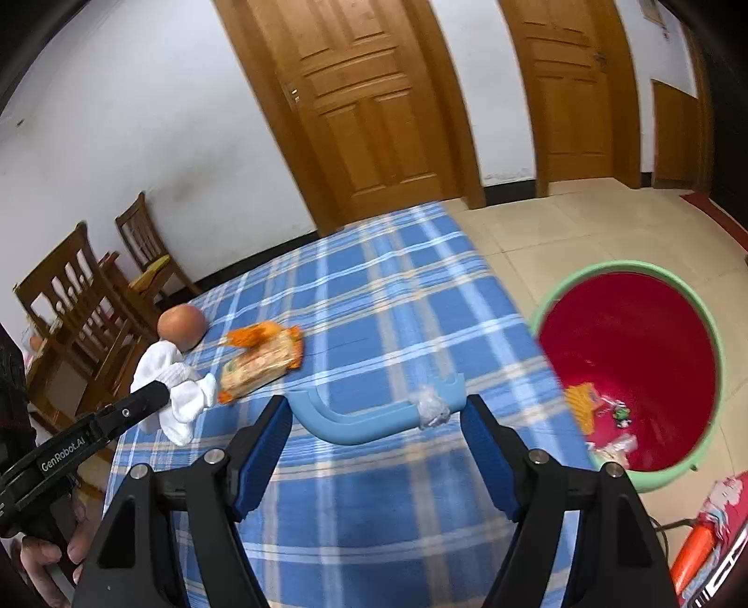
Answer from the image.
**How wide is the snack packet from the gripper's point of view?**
6.0 centimeters.

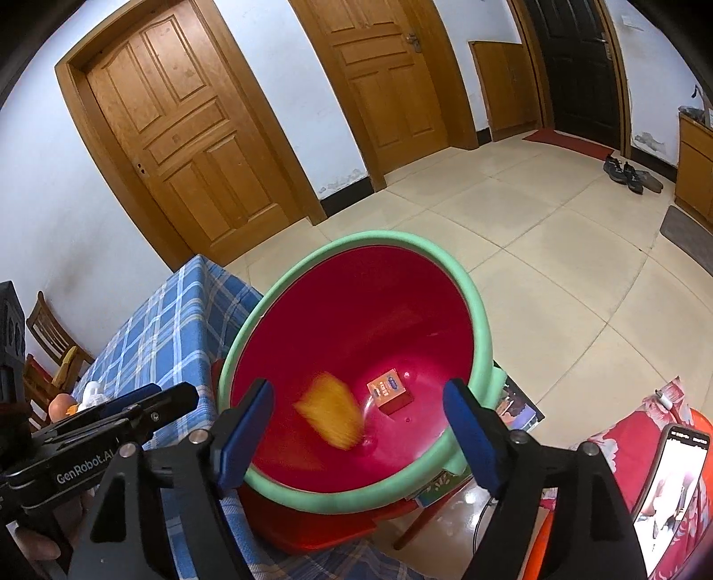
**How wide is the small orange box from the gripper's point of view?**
5.0 centimeters.

